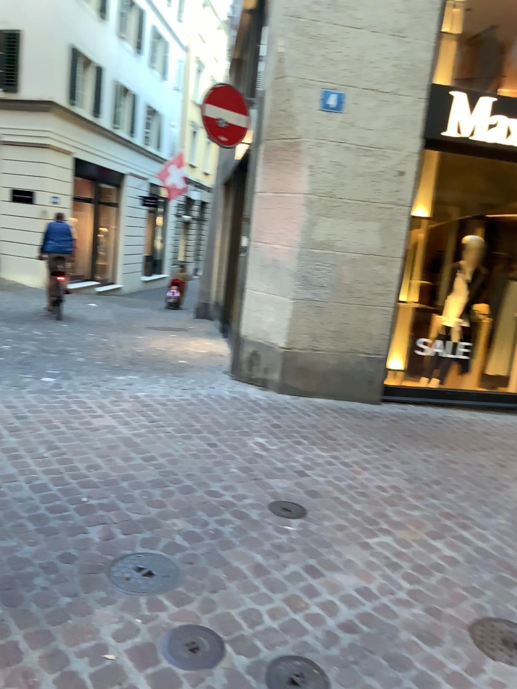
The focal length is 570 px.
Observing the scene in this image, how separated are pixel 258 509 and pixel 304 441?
119 cm

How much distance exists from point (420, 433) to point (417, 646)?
2.69m

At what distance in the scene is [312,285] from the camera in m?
5.00

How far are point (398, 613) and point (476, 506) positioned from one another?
139 cm

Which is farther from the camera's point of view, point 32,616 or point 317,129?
point 317,129

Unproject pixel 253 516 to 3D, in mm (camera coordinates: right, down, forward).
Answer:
(-21, 867, 2758)

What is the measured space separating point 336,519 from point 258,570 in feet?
2.29

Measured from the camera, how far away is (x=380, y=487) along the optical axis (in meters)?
3.38

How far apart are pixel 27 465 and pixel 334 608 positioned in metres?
1.69

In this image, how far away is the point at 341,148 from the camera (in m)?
4.76

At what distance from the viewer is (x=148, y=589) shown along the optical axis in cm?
208

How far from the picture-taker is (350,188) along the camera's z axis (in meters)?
4.77

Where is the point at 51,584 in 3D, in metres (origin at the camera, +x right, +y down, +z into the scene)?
(-0.73, 0.87, 2.02)

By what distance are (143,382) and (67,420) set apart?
1145 millimetres

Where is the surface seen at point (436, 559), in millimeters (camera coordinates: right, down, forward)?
(826, 1030, 2645)

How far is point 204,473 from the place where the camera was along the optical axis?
10.4ft

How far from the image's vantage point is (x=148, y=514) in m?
2.61

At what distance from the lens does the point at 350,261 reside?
16.0 ft

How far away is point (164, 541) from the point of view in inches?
95.0
